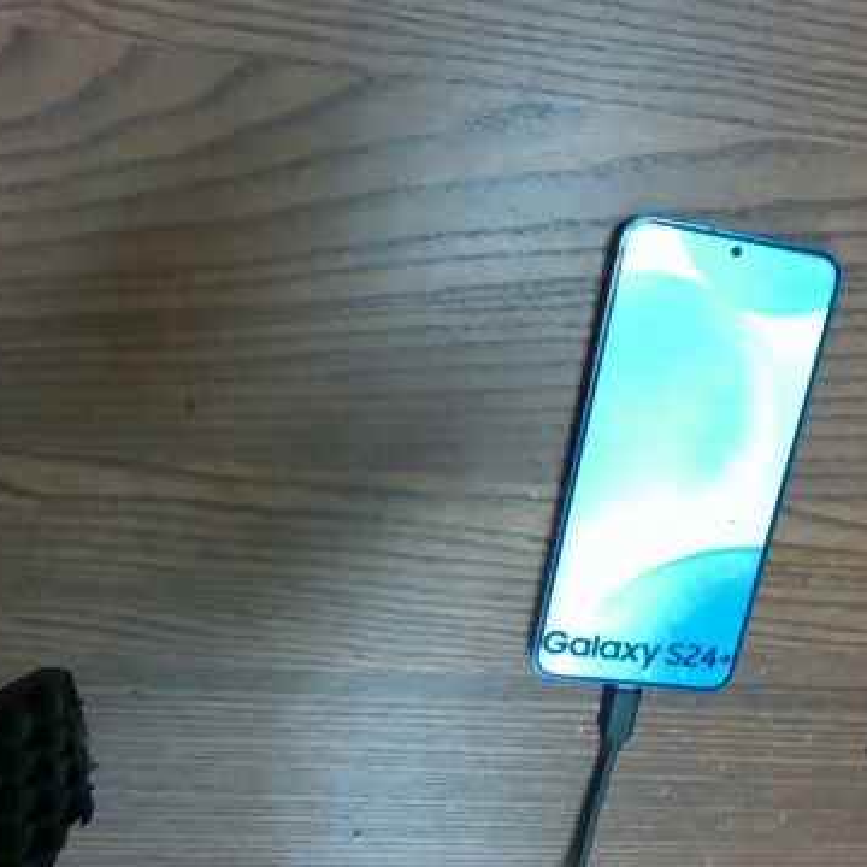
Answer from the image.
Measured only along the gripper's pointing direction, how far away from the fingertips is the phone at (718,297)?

approx. 17 centimetres

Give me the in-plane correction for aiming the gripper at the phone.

right: 8 centimetres; up: 0 centimetres

